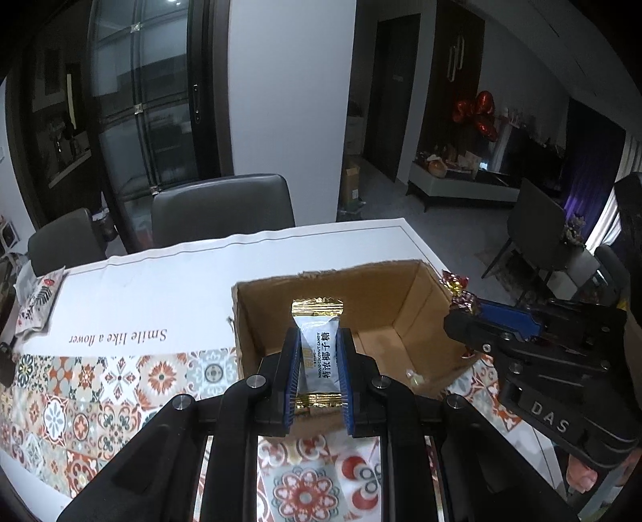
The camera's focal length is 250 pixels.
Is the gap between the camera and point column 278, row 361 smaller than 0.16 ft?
Nope.
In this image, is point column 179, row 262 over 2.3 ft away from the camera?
Nope.
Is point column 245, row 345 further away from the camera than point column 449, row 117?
Nope.
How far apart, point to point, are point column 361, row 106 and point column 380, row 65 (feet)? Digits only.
2.4
